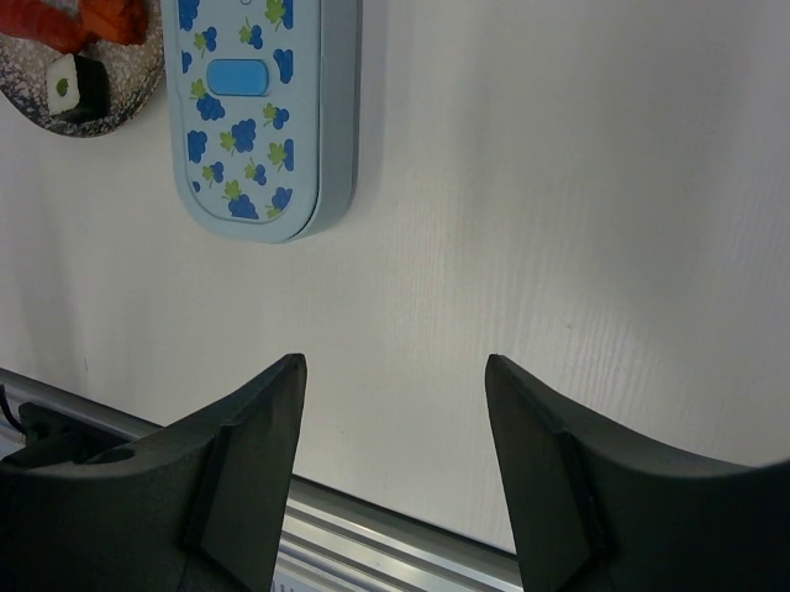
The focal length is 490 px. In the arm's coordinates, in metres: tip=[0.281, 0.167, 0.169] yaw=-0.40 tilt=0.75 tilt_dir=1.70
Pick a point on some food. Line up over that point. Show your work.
Food: at (78, 86)
Going straight down, the gripper lands at: (510, 277)
Gap right in the picture ≈ -0.311 m
Gap up in the picture ≈ 0.128 m
Picture right, in the arm's axes = (cos(yaw), sin(yaw)) = (cos(-0.40), sin(-0.40)) = (0.921, -0.389)
Picture up, in the arm's axes = (-sin(yaw), cos(yaw)) = (0.389, 0.921)
Move = gap right * picture right + gap up * picture up = -0.311 * (0.921, -0.389) + 0.128 * (0.389, 0.921) = (-0.237, 0.239) m
New position = tip + move = (0.281, 0.167) + (-0.237, 0.239) = (0.044, 0.406) m
Length of the move = sqrt((-0.237)^2 + 0.239^2) = 0.337 m
Lined up to begin with (within 0.02 m)? 0.337 >= 0.02, so no
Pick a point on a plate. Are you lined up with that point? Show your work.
Plate: at (136, 67)
Going straight down, the gripper lands at: (510, 277)
Gap right in the picture ≈ -0.279 m
Gap up in the picture ≈ 0.141 m
Picture right, in the arm's axes = (cos(yaw), sin(yaw)) = (cos(-0.40), sin(-0.40)) = (0.921, -0.389)
Picture up, in the arm's axes = (-sin(yaw), cos(yaw)) = (0.389, 0.921)
Move = gap right * picture right + gap up * picture up = -0.279 * (0.921, -0.389) + 0.141 * (0.389, 0.921) = (-0.202, 0.238) m
New position = tip + move = (0.281, 0.167) + (-0.202, 0.238) = (0.079, 0.405) m
Length of the move = sqrt((-0.202)^2 + 0.238^2) = 0.312 m
Lined up (within 0.02 m)? 0.312 >= 0.02, so no
